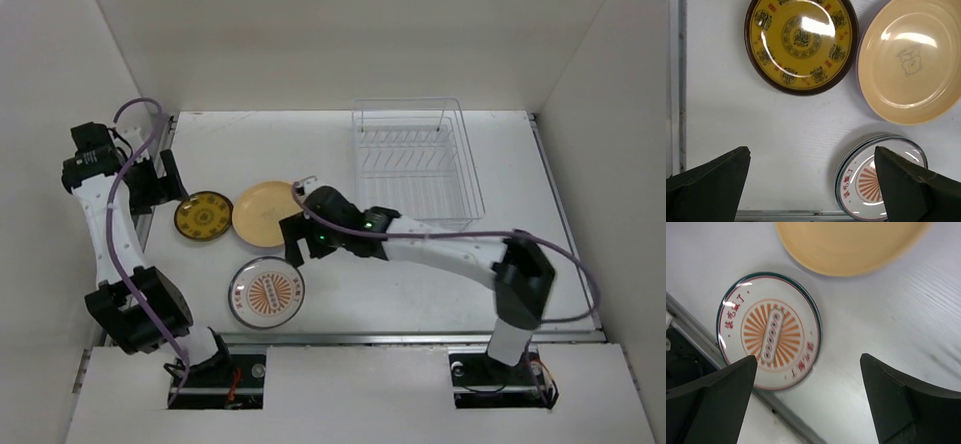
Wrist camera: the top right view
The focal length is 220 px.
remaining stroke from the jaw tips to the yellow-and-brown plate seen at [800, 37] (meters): 0.20
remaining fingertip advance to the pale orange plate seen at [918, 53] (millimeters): 230
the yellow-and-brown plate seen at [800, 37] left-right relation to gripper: left
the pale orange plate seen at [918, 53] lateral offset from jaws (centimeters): right 17
